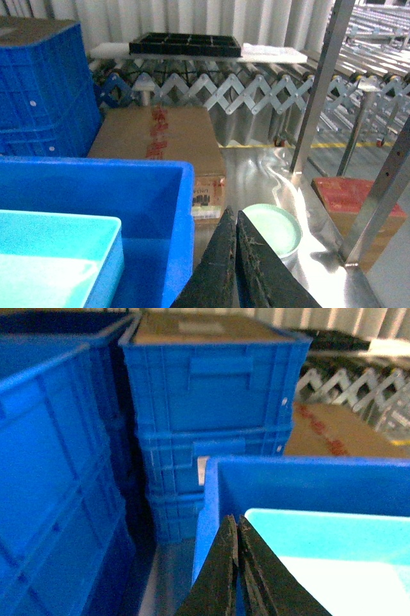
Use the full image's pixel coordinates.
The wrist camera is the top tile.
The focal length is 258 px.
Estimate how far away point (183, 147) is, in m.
0.776
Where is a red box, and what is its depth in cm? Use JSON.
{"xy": [350, 192], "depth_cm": 100.8}
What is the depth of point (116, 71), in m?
1.008
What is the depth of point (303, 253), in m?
0.696
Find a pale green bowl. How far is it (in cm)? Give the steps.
Position in the image: (273, 228)
Edge pixels: (259, 203), (296, 250)
Apparent span = sqrt((296 - 259)^2 + (250 - 203)^2) = 60 px
True span: about 18.0 cm
Distance from the camera = focal length * true span / apparent span = 258 * 18.0 / 60 = 77.4 cm
